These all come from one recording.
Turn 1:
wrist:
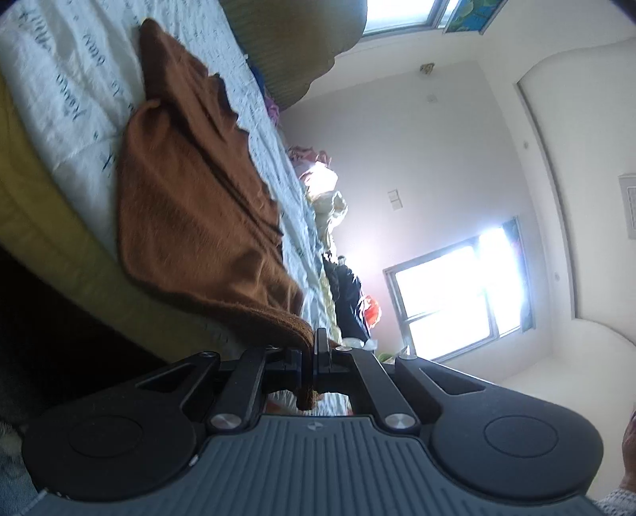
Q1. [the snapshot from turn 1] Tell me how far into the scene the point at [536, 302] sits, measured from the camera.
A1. Around 2.5 m.

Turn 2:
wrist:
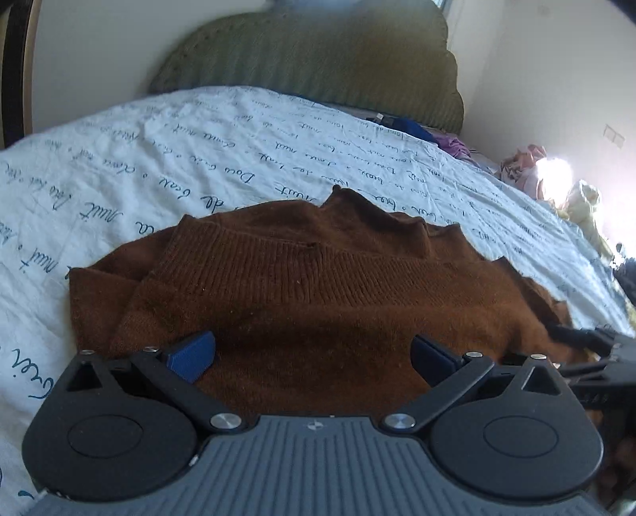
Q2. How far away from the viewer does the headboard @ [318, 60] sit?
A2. Around 1.0 m.

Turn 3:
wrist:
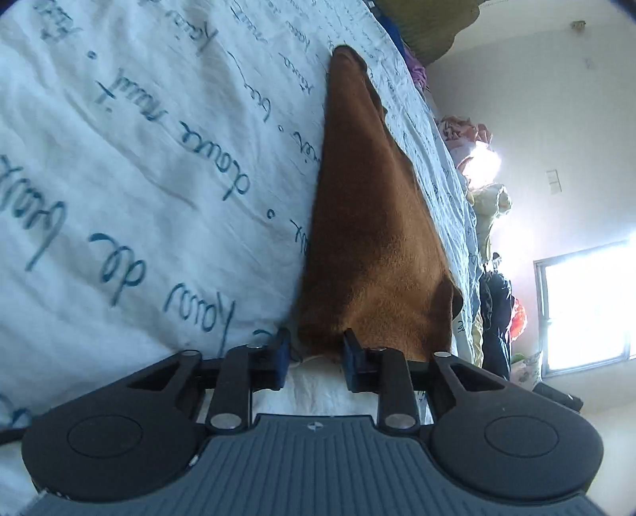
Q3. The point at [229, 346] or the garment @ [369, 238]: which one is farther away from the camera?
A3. The garment @ [369, 238].

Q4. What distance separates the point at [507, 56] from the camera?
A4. Around 1.4 m.

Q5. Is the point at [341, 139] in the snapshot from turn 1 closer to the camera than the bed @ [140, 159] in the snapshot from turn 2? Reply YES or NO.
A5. NO.

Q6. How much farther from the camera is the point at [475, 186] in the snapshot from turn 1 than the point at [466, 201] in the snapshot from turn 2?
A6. 1.9 m.

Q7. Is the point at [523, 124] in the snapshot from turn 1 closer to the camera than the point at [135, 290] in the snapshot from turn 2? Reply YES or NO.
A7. NO.

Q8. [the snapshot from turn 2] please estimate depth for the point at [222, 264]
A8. Around 0.2 m.

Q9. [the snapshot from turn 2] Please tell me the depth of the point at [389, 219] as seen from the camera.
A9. Around 0.3 m.

